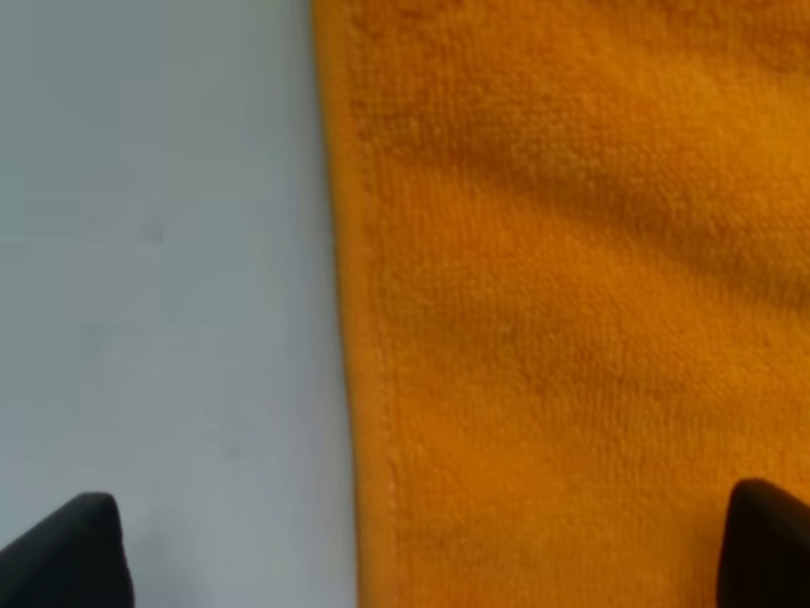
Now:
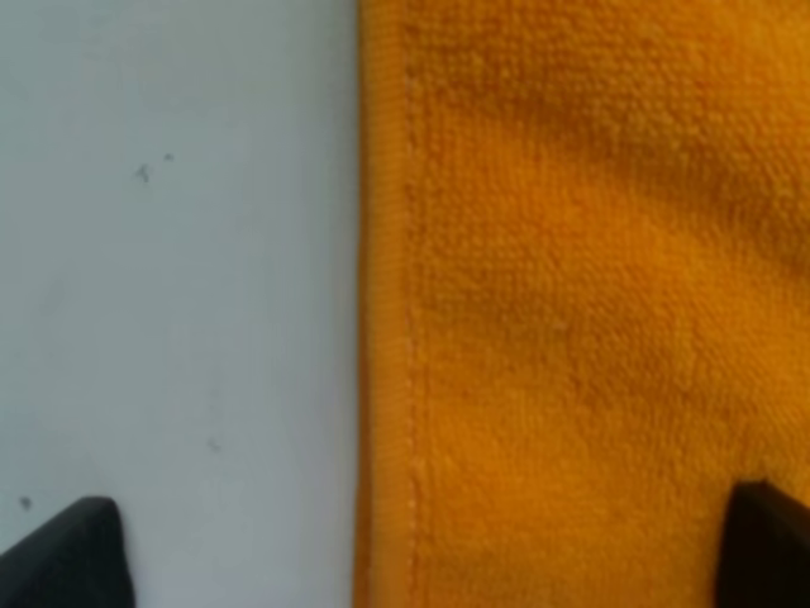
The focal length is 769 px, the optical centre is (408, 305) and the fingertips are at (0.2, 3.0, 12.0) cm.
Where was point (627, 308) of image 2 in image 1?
[559, 310]
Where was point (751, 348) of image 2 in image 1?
[670, 336]
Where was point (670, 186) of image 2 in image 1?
[584, 208]
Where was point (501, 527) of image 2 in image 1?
[469, 502]
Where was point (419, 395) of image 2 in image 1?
[391, 395]
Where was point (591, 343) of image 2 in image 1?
[533, 342]
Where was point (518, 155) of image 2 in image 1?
[456, 193]
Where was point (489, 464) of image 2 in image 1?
[456, 449]
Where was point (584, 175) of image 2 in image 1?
[512, 205]
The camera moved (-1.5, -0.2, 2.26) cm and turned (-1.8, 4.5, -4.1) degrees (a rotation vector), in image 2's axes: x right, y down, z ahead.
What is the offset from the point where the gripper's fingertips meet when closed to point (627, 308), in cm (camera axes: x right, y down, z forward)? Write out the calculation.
In image 1: (559, 310)
Lens distortion: small
Corrected for the turn = (559, 310) rotated by (1.8, -4.5, 4.1) degrees = (497, 294)
Disparity in x = 497 - 627 = -130 px
Pixels from centre = 497 - 408 = 89 px
Depth = (focal length × move right - pixels from centre × move ahead) / disparity = (769 × (-1.5) - 89 × 2.26) / (-130) = (-1153.5 - 201.14) / (-130) = -1354.64 / (-130) = 10.4 cm
Right of the camera = (x - centre x) × depth / focal length = (627 - 408) × 10.4 / 769 = 3.0 cm
Down from the camera = (y - centre y) × depth / focal length = (308 - 305) × 10.4 / 769 = 0.0 cm
From the fingertips = (right, down, depth) - fingertips = (3.0, 0.0, 10.4) - (0.2, 3.0, 12.0) = (2.8, -3.0, -1.6) cm
Between the fingers? no
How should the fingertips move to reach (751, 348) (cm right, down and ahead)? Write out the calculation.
In image 1: (670, 336)
Lens distortion: small
Corrected for the turn = (670, 336) rotated by (1.8, -4.5, 4.1) degrees = (602, 327)
Disparity in x = 602 - 751 = -149 px
Pixels from centre = 602 - 408 = 194 px
Depth = (focal length × move right - pixels from centre × move ahead) / disparity = (769 × (-1.5) - 194 × 2.26) / (-149) = (-1153.5 - 438.44) / (-149) = -1591.94 / (-149) = 10.7 cm
Right of the camera = (x - centre x) × depth / focal length = (751 - 408) × 10.7 / 769 = 4.8 cm
Down from the camera = (y - centre y) × depth / focal length = (348 - 305) × 10.7 / 769 = 0.6 cm
From the fingertips = (right, down, depth) - fingertips = (4.8, 0.6, 10.7) - (0.2, 3.0, 12.0) = (4.6, -2.4, -1.3) cm
Between the fingers? no
